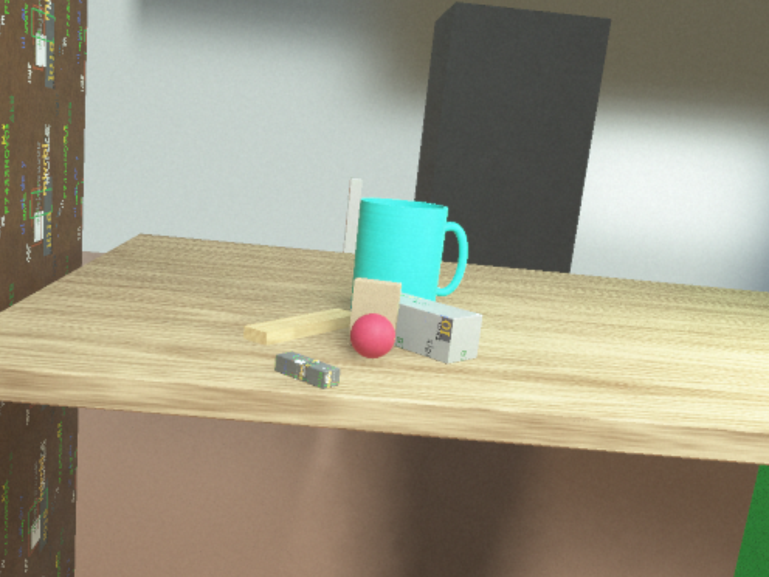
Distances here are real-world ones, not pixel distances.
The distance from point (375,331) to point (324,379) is 103 mm.
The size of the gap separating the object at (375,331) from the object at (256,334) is 64 mm.
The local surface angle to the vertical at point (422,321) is 0 degrees.
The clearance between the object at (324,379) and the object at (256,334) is 72 mm.
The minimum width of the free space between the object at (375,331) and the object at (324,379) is 70 mm.
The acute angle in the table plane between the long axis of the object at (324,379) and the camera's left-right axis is 39 degrees.
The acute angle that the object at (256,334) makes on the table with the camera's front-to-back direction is 33 degrees.
